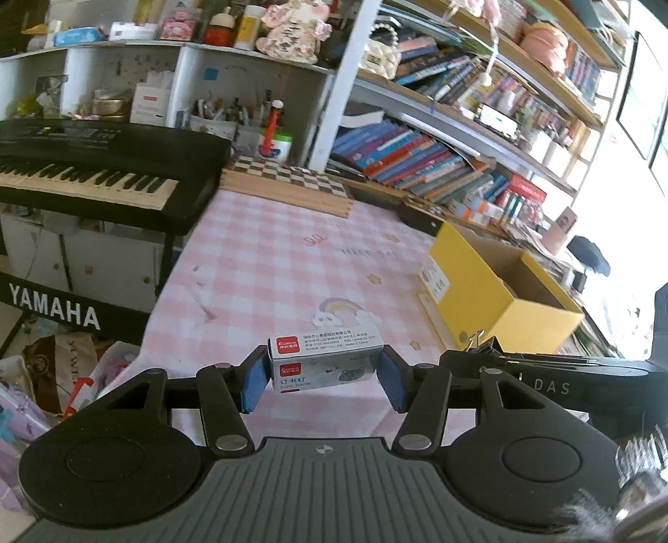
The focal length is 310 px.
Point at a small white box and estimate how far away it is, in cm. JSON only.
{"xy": [318, 359], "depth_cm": 13.1}
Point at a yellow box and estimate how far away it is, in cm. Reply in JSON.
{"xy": [483, 283], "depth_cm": 39.2}
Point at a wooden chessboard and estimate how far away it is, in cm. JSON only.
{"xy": [270, 180], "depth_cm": 60.9}
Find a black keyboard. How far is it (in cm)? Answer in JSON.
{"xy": [154, 178], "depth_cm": 52.1}
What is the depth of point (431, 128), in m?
0.751
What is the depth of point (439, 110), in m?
0.684
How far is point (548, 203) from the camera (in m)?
1.061
